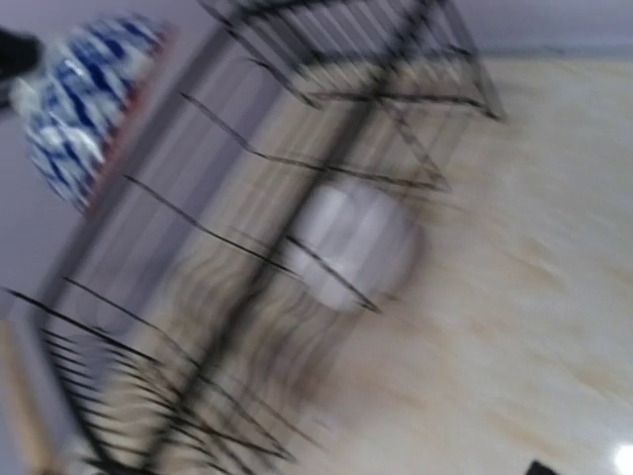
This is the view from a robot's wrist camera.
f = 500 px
From the camera's viewpoint, the closer of the surface at column 361, row 446 and the surface at column 434, row 120 is the surface at column 361, row 446.
In the real scene, the surface at column 434, row 120 and the surface at column 341, row 40 are separated by 0.244 metres, point to point.
Of the surface at column 417, row 87 and the surface at column 543, row 108, nearest the camera position is the surface at column 543, row 108.
In this image, the depth of the surface at column 142, row 184 is roughly 0.649 metres.
Measured from the camera, the surface at column 379, row 194 is 0.390 metres away.
The distance from the surface at column 543, row 108 to the surface at column 142, row 184 is 0.490 metres.
